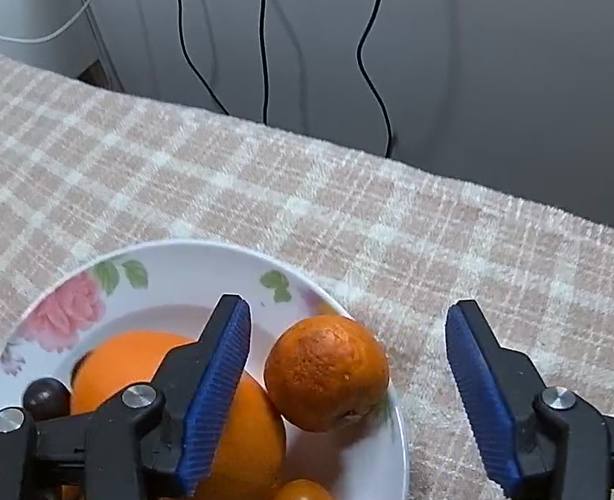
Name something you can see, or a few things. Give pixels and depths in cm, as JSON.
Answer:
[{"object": "rough-skinned mandarin", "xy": [327, 374], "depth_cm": 12.7}, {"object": "big orange", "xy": [252, 437], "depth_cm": 12.4}]

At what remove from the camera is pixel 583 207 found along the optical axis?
40.8 centimetres

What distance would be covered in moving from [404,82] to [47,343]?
1.203 ft

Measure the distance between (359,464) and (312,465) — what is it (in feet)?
0.06

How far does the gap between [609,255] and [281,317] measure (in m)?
0.17

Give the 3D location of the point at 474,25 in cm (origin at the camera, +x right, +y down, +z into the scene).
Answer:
(13.6, -18.0, 32.4)

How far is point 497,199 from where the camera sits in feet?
0.75

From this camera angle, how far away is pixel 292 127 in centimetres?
53.0

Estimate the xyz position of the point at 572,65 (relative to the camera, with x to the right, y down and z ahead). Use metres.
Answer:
(0.215, -0.144, 0.305)

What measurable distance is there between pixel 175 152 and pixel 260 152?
2.22 inches

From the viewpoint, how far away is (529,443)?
6.9cm

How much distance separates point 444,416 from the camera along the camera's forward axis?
174 mm

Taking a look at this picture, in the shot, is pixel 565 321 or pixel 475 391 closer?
pixel 475 391

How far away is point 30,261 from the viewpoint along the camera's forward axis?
24.0 centimetres

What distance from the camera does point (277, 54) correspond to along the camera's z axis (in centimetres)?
45.1

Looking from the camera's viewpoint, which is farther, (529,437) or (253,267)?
(253,267)

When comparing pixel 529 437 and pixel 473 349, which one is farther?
pixel 473 349

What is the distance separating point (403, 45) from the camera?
37.4 centimetres
